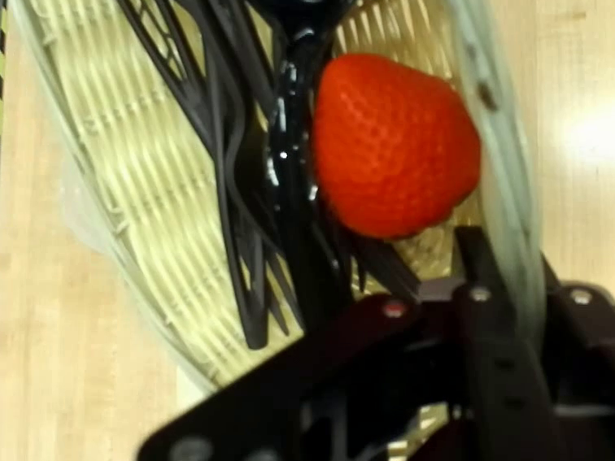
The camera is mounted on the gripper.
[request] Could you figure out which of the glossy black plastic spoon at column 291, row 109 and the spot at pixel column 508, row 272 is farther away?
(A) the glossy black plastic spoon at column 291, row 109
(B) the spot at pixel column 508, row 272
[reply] A
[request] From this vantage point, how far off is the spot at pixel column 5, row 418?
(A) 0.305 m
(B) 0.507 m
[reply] B
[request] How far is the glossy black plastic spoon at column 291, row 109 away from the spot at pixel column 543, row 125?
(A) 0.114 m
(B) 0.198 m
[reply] B
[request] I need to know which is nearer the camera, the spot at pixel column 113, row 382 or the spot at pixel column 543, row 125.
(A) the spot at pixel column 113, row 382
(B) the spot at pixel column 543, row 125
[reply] B
